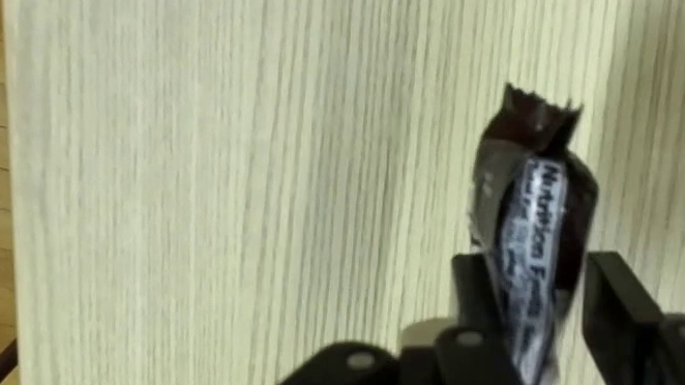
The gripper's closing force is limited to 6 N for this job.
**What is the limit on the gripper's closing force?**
The closing force is limited to 6 N.

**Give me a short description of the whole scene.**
A dark brown wrapped item with a white nutrition label is on or just above a pale surface with a streaky wood-grain pattern. Black gripper fingers are on either side of it at the bottom right. The rest of the surface in view looks empty.

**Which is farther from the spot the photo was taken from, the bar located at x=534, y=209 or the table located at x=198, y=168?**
The table.

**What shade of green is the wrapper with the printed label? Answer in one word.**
Brown

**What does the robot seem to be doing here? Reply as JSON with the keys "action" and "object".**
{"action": "grasping or releasing", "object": "wrapped snack"}

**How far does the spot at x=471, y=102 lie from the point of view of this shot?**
288 millimeters.

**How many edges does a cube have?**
Twelve edges

